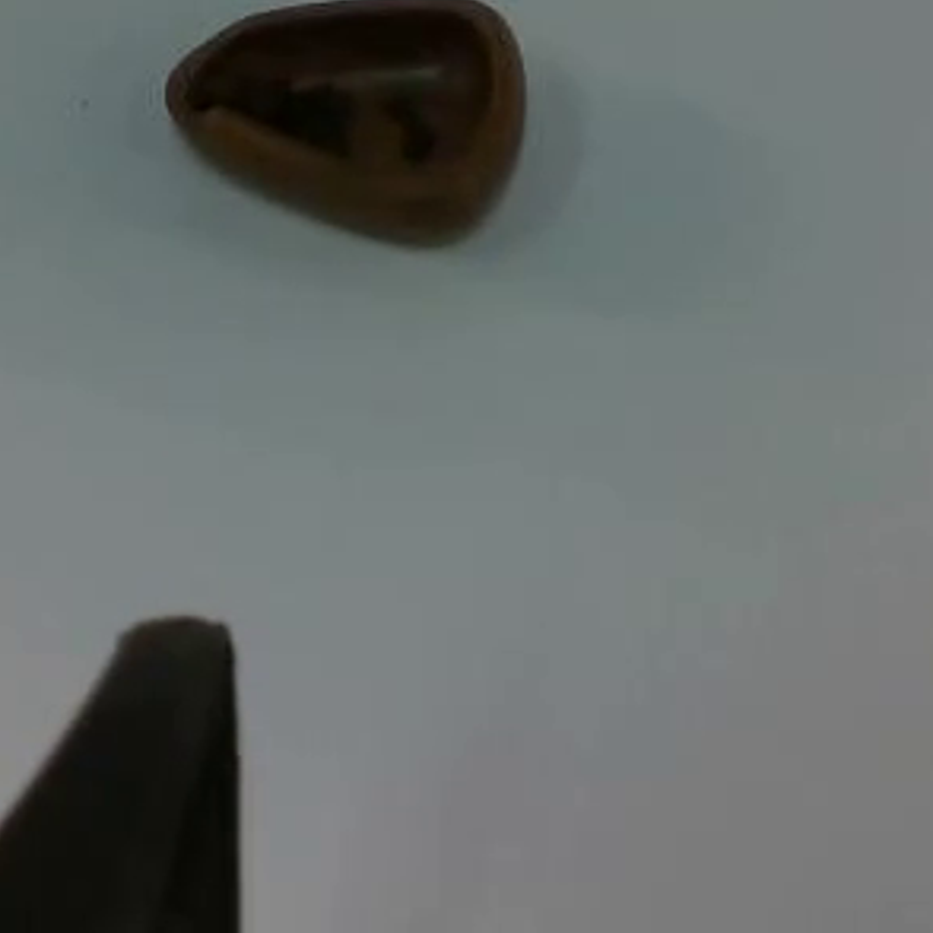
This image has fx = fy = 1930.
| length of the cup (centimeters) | 9 |
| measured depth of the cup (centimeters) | 51 |
